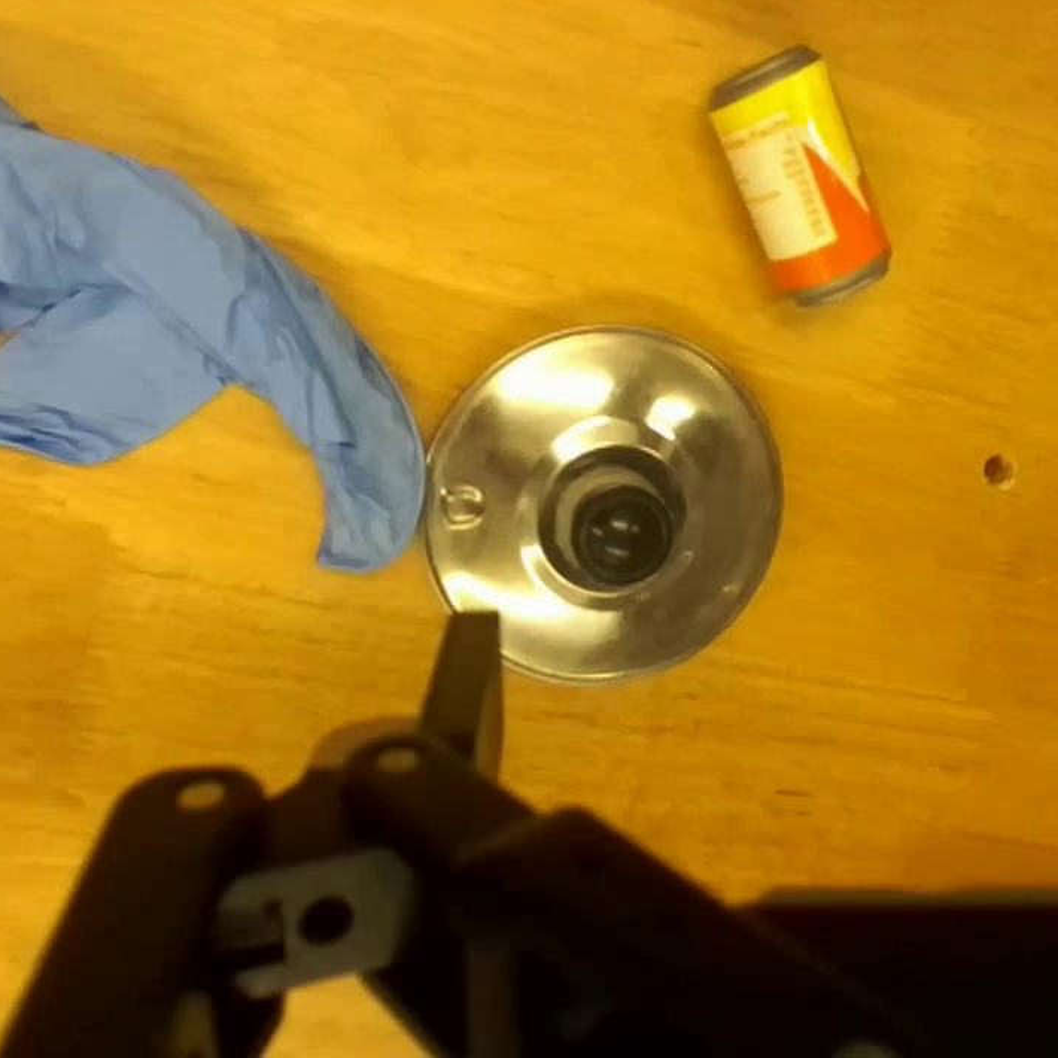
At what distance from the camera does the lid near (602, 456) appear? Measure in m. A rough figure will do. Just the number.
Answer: 0.27
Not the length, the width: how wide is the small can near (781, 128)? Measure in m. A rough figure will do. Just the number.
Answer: 0.03
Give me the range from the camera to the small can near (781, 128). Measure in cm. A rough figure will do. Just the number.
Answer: 25
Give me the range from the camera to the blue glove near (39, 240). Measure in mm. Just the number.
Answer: 228
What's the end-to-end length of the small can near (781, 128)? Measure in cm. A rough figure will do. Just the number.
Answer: 6
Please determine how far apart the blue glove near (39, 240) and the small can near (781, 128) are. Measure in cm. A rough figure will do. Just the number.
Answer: 16
